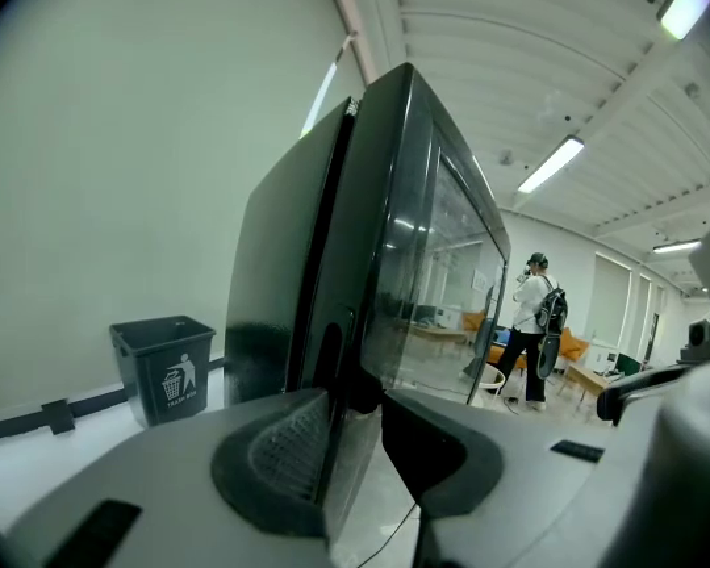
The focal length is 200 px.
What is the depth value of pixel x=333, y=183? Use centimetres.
11.7 cm
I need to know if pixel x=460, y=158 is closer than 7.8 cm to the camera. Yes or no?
no
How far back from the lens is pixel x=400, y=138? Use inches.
3.7 in
